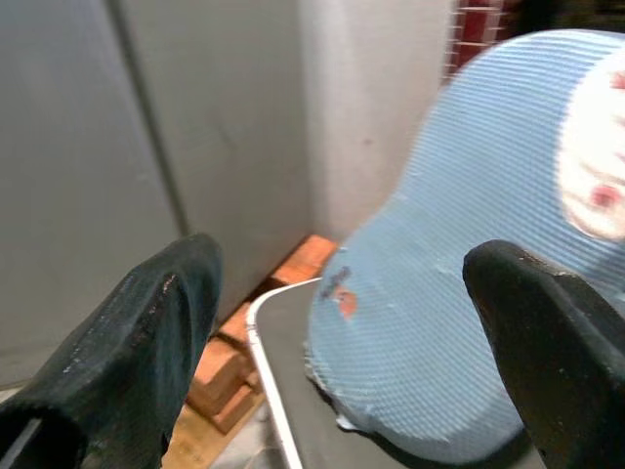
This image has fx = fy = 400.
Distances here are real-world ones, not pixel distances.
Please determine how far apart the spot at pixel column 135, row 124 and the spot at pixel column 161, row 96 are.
Around 5.6 cm.

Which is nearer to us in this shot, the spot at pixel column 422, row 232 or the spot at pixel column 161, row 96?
The spot at pixel column 422, row 232.

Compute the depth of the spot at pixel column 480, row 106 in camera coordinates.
Around 44.2 cm.

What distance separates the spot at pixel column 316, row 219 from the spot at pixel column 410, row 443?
Around 70.3 cm.

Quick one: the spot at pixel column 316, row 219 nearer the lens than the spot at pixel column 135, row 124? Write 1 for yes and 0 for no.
0

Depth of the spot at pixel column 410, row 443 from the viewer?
Around 38.9 cm.

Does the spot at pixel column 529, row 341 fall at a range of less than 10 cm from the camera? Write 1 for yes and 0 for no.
1

